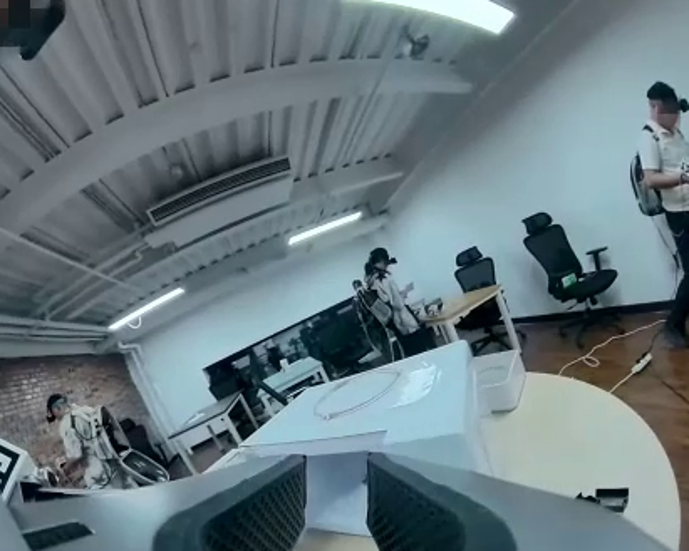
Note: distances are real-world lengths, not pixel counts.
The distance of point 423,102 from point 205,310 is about 4.38 m.
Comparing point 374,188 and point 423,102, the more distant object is point 374,188.
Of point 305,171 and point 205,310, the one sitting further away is point 205,310.
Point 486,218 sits 2.92 m from the camera.
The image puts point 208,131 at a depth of 1.98 m.
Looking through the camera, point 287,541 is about 0.06 m away.
